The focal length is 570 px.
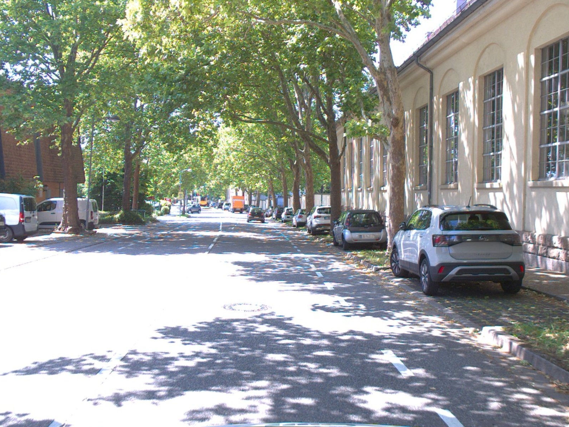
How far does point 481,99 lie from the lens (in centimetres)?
1843

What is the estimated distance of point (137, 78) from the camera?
23.0 meters

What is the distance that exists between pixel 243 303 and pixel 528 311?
14.7 ft

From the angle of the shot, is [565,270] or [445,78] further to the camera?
[445,78]

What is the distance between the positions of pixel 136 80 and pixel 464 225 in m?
16.7

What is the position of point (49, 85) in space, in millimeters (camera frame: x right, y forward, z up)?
(-10389, 25233, 5399)

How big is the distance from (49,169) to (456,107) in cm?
2768

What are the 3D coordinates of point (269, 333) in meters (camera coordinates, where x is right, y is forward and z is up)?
(-0.19, 7.28, -1.45)

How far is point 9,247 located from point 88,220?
9.02 meters

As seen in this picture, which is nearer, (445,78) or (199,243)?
(445,78)

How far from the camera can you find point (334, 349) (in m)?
6.55

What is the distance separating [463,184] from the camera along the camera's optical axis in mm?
19558

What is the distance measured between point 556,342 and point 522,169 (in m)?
9.89

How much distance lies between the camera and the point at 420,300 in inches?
402

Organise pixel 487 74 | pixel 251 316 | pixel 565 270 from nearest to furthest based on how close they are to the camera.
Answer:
pixel 251 316
pixel 565 270
pixel 487 74

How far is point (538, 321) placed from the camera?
8.05 m

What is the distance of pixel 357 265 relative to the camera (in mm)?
16022

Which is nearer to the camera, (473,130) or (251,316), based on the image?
(251,316)

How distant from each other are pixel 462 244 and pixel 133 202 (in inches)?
1785

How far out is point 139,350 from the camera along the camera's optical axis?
626cm

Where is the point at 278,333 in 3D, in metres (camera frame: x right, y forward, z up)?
(-0.07, 7.24, -1.45)

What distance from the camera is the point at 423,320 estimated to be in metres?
8.25

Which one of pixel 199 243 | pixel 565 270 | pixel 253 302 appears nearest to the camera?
pixel 253 302
